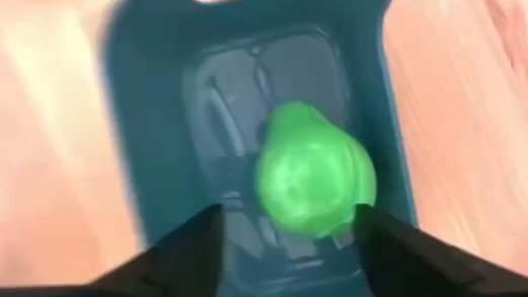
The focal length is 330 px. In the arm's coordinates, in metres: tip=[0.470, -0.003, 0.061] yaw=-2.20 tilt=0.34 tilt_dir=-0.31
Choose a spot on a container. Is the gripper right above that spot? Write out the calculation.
Container: at (211, 61)
Spot straight below the gripper: (292, 217)
Gap right in the image ≈ -0.040 m
Gap up in the image ≈ 0.069 m
Image right, in the arm's axes = (cos(yaw), sin(yaw)) = (cos(-2.20), sin(-2.20)) = (-0.589, -0.808)
Image up, in the arm's axes = (-sin(yaw), cos(yaw)) = (0.808, -0.589)
Move = gap right · image right + gap up · image up = -0.040 · (-0.589, -0.808) + 0.069 · (0.808, -0.589) = (0.079, -0.008) m
Target = tip + move = (0.470, -0.003) + (0.079, -0.008) = (0.549, -0.011) m
Length of the move = √(0.079² + (-0.008)²) = 0.079 m
Lined up (within 0.02 m)? 0.079 ≥ 0.02, so no
